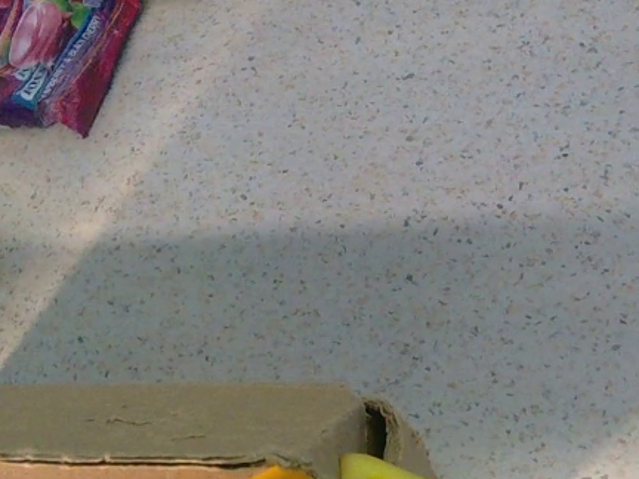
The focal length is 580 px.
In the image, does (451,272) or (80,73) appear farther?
(80,73)

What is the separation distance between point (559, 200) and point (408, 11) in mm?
161

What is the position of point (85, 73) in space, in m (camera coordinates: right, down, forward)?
(-0.156, -0.111, 0.395)

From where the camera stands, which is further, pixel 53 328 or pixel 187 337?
pixel 53 328

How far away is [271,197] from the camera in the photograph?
33.6 centimetres

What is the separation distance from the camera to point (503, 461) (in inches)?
9.51

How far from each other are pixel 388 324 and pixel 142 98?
0.237 meters

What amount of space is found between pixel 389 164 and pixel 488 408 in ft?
0.464

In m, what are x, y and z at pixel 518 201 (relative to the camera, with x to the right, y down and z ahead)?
(0.101, -0.019, 0.293)

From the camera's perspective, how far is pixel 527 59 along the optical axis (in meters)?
0.329

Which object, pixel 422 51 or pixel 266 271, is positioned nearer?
pixel 266 271

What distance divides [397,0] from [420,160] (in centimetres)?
12.3

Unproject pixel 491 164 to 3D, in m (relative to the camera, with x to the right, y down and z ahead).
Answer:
(0.091, -0.039, 0.306)

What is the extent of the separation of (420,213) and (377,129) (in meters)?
0.062

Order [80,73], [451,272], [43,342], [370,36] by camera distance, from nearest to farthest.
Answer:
1. [451,272]
2. [43,342]
3. [370,36]
4. [80,73]

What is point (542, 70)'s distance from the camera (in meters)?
0.323

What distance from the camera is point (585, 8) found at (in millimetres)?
334

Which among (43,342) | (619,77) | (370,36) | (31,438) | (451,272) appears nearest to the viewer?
(31,438)

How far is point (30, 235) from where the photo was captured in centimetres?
37.5

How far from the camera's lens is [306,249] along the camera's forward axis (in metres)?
0.315

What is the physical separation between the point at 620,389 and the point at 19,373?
315 mm

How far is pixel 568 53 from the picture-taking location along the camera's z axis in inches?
12.74

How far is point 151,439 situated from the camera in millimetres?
103
